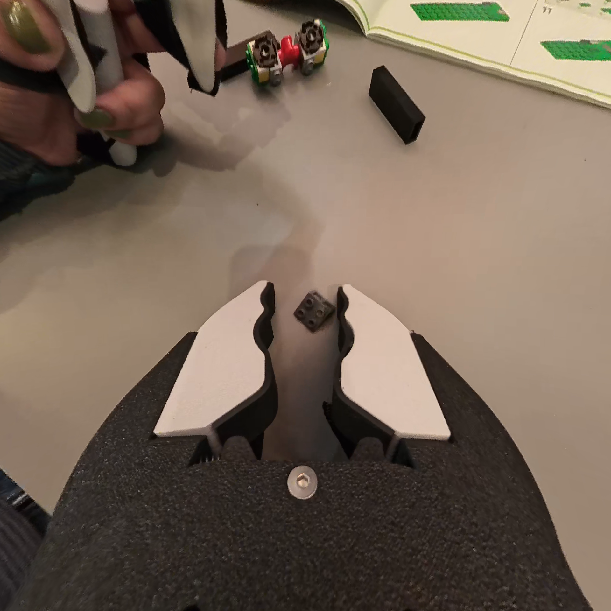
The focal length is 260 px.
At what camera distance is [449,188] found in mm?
159

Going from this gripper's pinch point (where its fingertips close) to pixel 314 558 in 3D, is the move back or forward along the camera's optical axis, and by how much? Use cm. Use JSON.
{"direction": "back", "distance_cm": 10.3}

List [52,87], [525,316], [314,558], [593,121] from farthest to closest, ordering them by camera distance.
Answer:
1. [593,121]
2. [525,316]
3. [52,87]
4. [314,558]

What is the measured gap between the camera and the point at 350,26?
0.193m

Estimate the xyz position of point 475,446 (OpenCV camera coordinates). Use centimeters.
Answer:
(3.9, 3.3, 5.9)

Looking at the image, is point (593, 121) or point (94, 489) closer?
point (94, 489)

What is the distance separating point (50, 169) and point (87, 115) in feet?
0.212

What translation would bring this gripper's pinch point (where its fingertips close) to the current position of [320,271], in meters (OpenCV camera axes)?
(0.009, -0.011, 0.009)

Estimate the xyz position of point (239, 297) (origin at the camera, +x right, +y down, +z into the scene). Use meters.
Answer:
(-0.029, -0.004, 0.112)

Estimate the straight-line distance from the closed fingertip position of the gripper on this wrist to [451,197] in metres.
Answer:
0.108

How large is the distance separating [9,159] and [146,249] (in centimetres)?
7.8

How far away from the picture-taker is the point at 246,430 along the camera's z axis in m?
0.069

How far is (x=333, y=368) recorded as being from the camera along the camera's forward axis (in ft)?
0.457

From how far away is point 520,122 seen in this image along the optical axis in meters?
0.167

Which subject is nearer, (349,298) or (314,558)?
(314,558)

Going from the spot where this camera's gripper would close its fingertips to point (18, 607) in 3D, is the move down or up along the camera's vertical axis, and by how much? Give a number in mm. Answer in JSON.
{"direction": "down", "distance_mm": 55}

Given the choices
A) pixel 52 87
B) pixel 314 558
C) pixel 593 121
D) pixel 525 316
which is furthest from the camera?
pixel 593 121

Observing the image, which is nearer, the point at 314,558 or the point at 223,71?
the point at 314,558

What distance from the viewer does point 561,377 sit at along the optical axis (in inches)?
5.19

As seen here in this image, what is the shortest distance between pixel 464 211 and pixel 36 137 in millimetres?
244

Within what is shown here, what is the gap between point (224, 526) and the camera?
4.4 cm

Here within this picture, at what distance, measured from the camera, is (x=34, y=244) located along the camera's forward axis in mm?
166

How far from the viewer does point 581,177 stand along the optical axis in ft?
0.512

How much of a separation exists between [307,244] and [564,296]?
14.5 cm

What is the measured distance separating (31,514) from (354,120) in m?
0.320

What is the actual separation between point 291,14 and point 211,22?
0.436ft

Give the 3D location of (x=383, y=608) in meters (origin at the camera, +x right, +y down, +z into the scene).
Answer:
(0.011, 0.043, 0.036)
